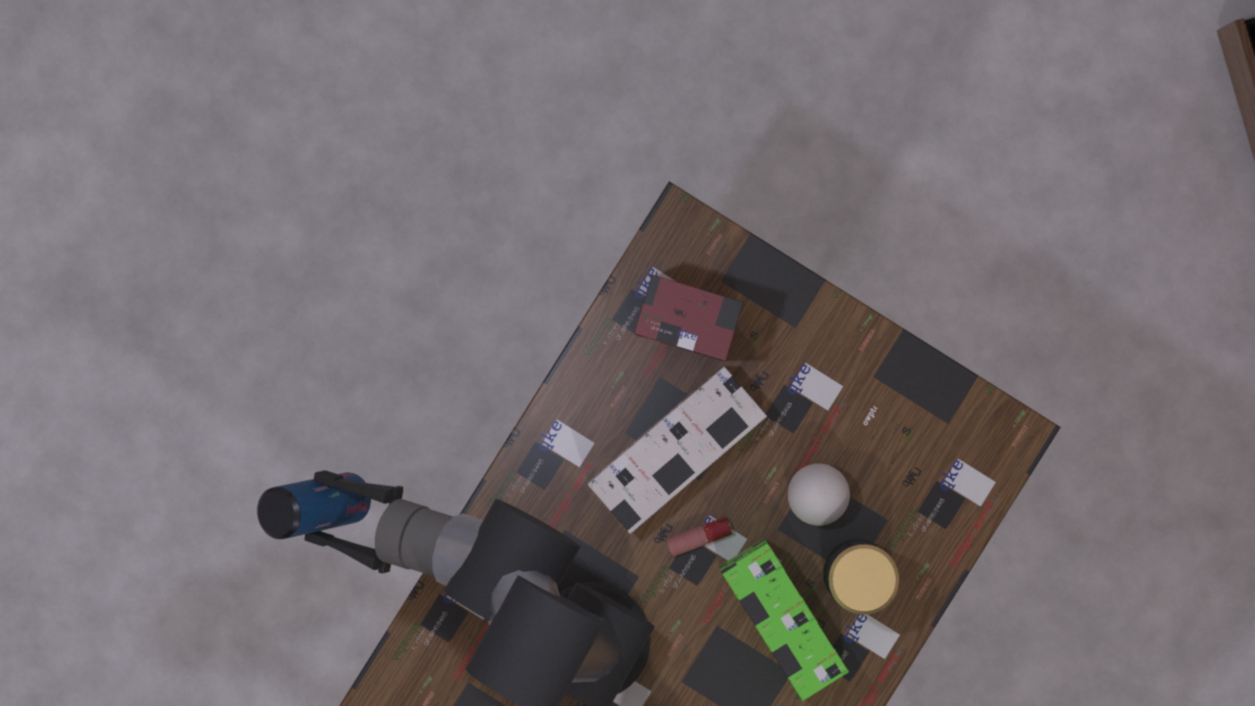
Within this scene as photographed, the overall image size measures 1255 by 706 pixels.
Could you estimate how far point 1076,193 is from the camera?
441.0 centimetres

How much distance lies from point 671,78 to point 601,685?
3.909ft

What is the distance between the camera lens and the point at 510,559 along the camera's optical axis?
10.502ft

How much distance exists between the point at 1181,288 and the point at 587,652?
1498 mm

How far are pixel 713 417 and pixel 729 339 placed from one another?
12.6 centimetres

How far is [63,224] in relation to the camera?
4.410 m

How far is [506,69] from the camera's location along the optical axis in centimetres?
441.0

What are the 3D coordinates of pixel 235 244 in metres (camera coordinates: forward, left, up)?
(4.410, 0.522, 0.145)

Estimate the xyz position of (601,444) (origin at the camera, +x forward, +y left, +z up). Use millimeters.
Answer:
(3594, 29, -100)

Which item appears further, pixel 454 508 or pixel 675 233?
pixel 454 508

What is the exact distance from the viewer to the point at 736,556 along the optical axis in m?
3.576

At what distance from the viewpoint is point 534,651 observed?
314.3 centimetres

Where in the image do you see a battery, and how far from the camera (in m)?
[699, 537], 3.573 m

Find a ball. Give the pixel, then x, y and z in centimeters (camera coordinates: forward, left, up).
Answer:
(818, 494), at (352.7, -20.4, -15.0)

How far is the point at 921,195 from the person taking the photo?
14.470 ft

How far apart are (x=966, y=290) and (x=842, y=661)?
3.339ft

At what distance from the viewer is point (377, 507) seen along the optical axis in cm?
441.1

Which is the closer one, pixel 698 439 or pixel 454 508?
pixel 698 439
